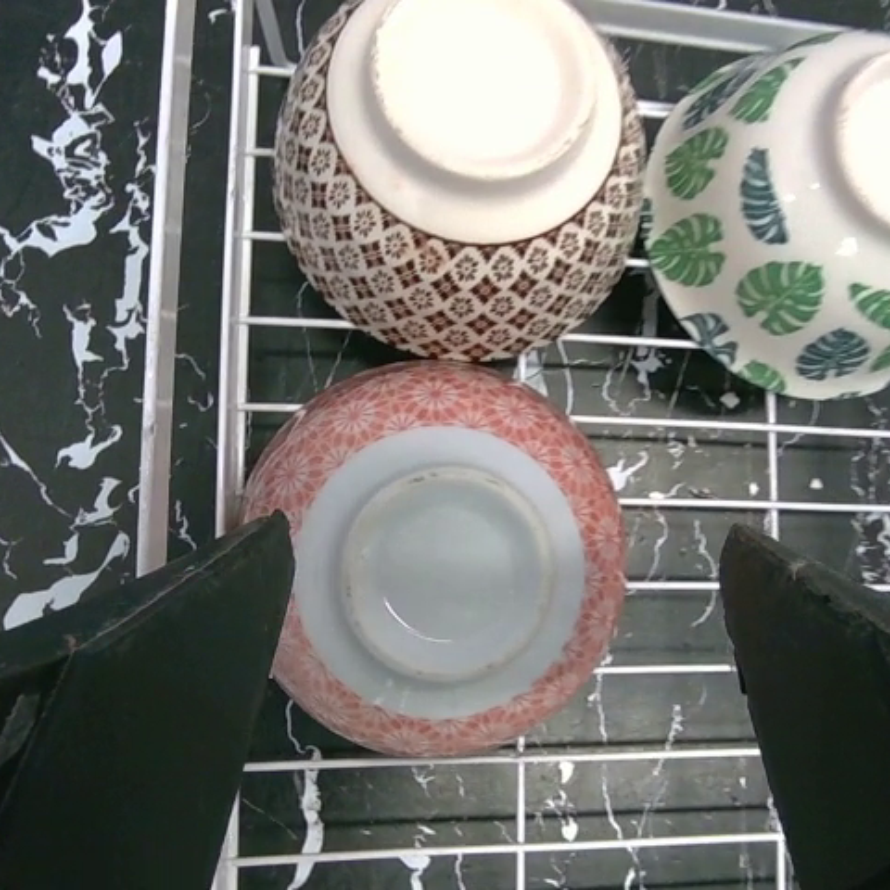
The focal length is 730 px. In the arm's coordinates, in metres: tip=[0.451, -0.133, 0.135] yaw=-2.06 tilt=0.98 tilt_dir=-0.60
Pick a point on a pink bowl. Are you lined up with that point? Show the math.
Pink bowl: at (432, 559)
Where the gripper would land if lowered straight down: (491, 540)
Error right in the picture ≈ -0.013 m
Error up in the picture ≈ -0.003 m
Picture right, in the arm's axes = (cos(yaw), sin(yaw)) = (cos(-2.06), sin(-2.06)) = (-0.470, -0.883)
Picture up, in the arm's axes = (-sin(yaw), cos(yaw)) = (0.883, -0.470)
Move = error right · picture right + error up · picture up = -0.013 · (-0.470, -0.883) + (-0.003) · (0.883, -0.470) = (0.003, 0.013) m
Target = tip + move = (0.451, -0.133) + (0.003, 0.013) = (0.454, -0.120) m
Distance to move = √(0.003² + 0.013²) = 0.013 m
Lined up (within 0.02 m)? 0.013 < 0.02, so yes
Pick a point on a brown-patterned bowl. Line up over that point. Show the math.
Brown-patterned bowl: at (458, 177)
Where the gripper would land if lowered straight down: (491, 540)
Error right in the picture ≈ -0.010 m
Error up in the picture ≈ 0.084 m
Picture right, in the arm's axes = (cos(yaw), sin(yaw)) = (cos(-2.06), sin(-2.06)) = (-0.470, -0.883)
Picture up, in the arm's axes = (-sin(yaw), cos(yaw)) = (0.883, -0.470)
Move = error right · picture right + error up · picture up = -0.010 · (-0.470, -0.883) + 0.084 · (0.883, -0.470) = (0.079, -0.031) m
Target = tip + move = (0.451, -0.133) + (0.079, -0.031) = (0.530, -0.164) m
Distance to move = √(0.079² + (-0.031)²) = 0.085 m
Already lined up (within 0.02 m)? 0.085 ≥ 0.02, so no
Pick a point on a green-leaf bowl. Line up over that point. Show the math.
Green-leaf bowl: at (822, 204)
Where the gripper would land if lowered straight down: (491, 540)
Error right in the picture ≈ 0.089 m
Error up in the picture ≈ 0.089 m
Picture right, in the arm's axes = (cos(yaw), sin(yaw)) = (cos(-2.06), sin(-2.06)) = (-0.470, -0.883)
Picture up, in the arm's axes = (-sin(yaw), cos(yaw)) = (0.883, -0.470)
Move = error right · picture right + error up · picture up = 0.089 · (-0.470, -0.883) + 0.089 · (0.883, -0.470) = (0.037, -0.120) m
Target = tip + move = (0.451, -0.133) + (0.037, -0.120) = (0.488, -0.253) m
Distance to move = √(0.037² + (-0.120)²) = 0.126 m
Already lined up (within 0.02 m)? 0.126 ≥ 0.02, so no
